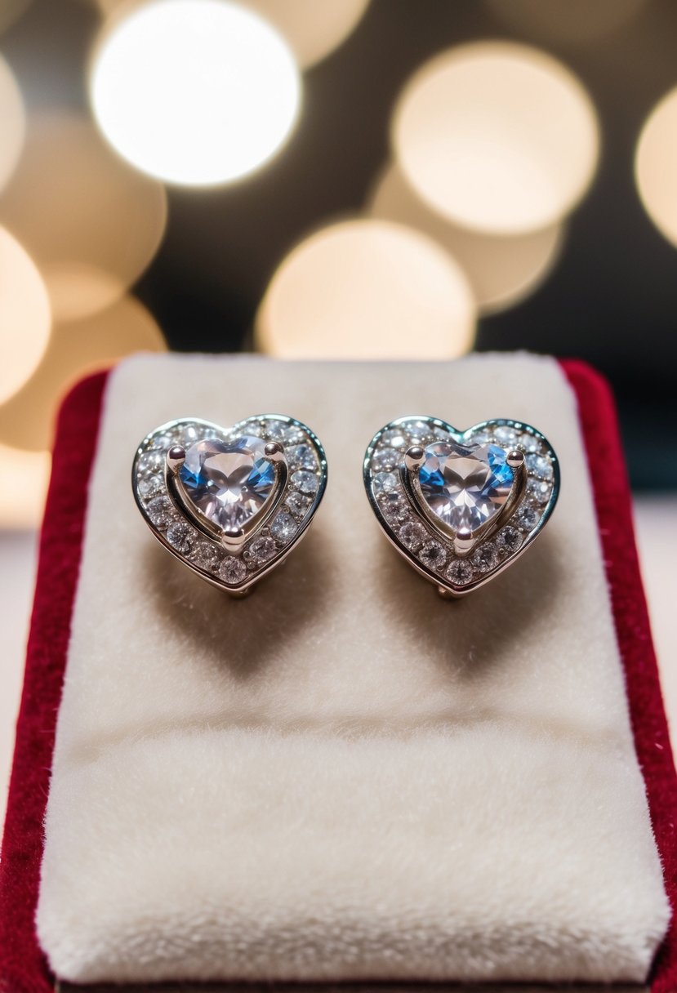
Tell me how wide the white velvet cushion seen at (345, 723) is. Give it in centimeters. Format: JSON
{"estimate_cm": 4.2}
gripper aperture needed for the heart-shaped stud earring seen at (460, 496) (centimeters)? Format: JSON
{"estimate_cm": 1.2}
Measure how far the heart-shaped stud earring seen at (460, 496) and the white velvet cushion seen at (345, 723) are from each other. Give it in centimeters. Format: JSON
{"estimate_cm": 1.6}
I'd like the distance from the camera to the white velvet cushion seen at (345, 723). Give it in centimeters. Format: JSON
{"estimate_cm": 8.1}
